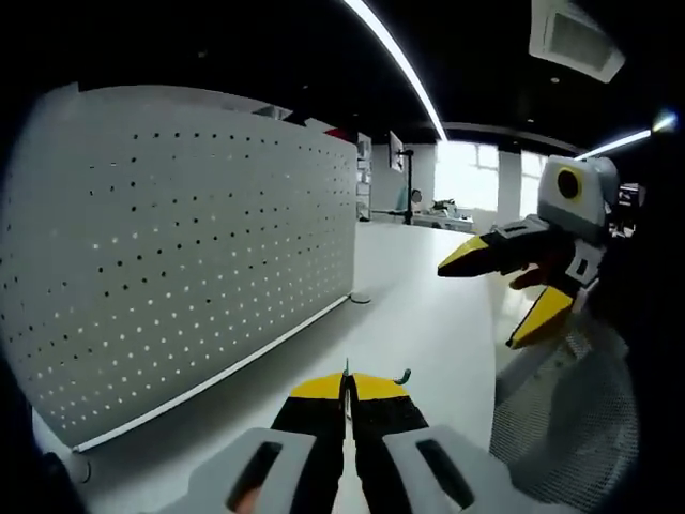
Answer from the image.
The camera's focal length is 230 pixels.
Operator: From the camera's point of view, which is nearer: pixel 472,364 or the white perforated pegboard mounting plate seen at 193,268?
Robot: the white perforated pegboard mounting plate seen at 193,268
Operator: From the camera's point of view, which is nearer: the white tabletop seen at 417,311 or pixel 265,424?
Robot: pixel 265,424
Operator: From the camera's point of view, which is nearer: pixel 447,205 or pixel 466,157?
Robot: pixel 447,205
Operator: From the camera's point of view, which is nearer: pixel 483,381 or pixel 470,296?
Robot: pixel 483,381
Operator: I'm wondering how far the white tabletop seen at 417,311 is from the white perforated pegboard mounting plate seen at 193,268.
Robot: 45.7cm
Operator: Between pixel 472,364 and pixel 466,157, how far is it?
Robot: 573.2cm
Operator: How far into the scene is pixel 497,162, counting from the camera?
Robot: 416.0cm
